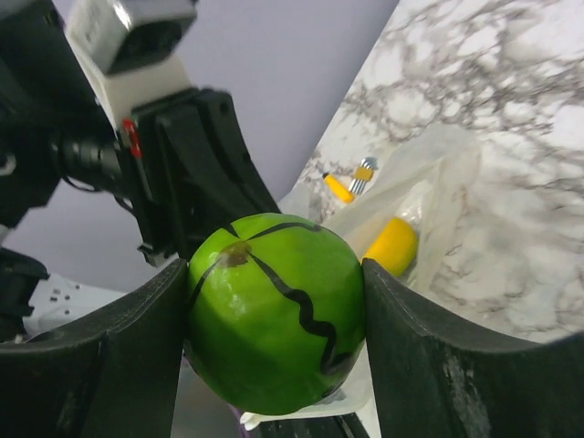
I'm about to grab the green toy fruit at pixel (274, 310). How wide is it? Something like 6.1 cm.
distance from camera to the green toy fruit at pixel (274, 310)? I'd say 11.1 cm.
